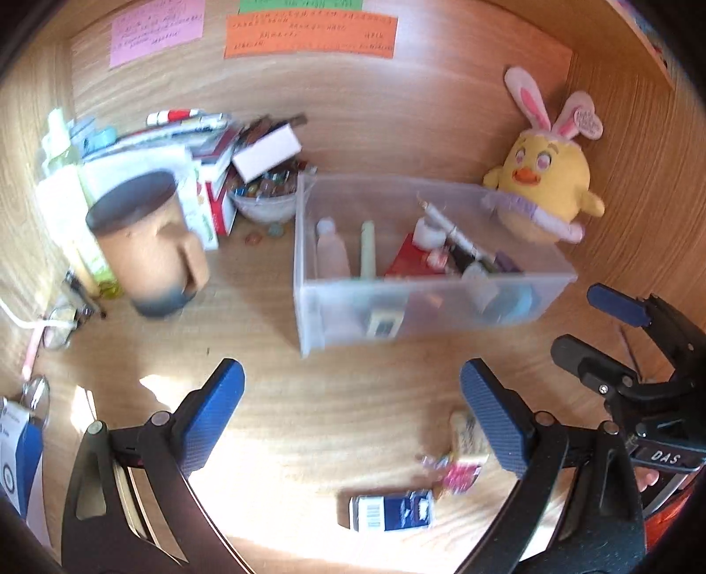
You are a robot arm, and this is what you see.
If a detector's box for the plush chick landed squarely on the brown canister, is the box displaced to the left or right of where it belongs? left
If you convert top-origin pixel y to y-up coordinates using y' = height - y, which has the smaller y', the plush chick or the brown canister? the brown canister
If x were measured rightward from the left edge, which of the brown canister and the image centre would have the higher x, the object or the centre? the centre
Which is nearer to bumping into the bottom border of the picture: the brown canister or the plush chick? the brown canister
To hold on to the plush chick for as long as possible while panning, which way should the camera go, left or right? right
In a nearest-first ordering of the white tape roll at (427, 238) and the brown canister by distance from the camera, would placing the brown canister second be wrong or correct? wrong
